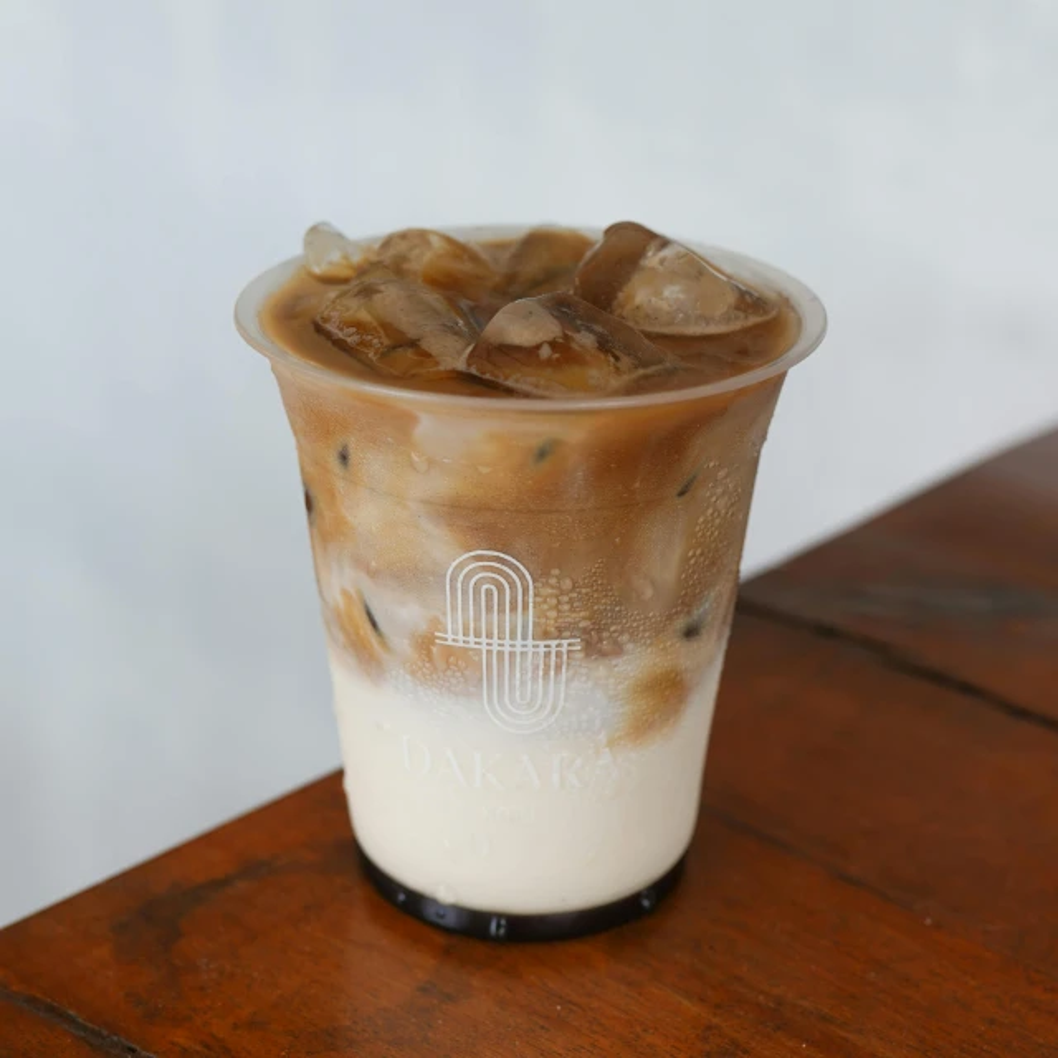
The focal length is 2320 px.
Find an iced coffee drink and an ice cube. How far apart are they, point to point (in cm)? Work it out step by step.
Iced coffee drink: at (524, 546), depth: about 36.8 cm
Ice cube: at (562, 349), depth: about 36.1 cm
Difference in the image plane: about 3.1 cm
Depth difference = 36.8 - 36.1 = 0.7 cm
Total distance = sqrt(difference in the image plane^2 + depth difference^2) = sqrt(3.1^2 + 0.7^2) = 3.2 cm
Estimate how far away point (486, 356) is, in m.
0.362
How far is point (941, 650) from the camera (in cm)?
51.3
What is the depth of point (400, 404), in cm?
35.6
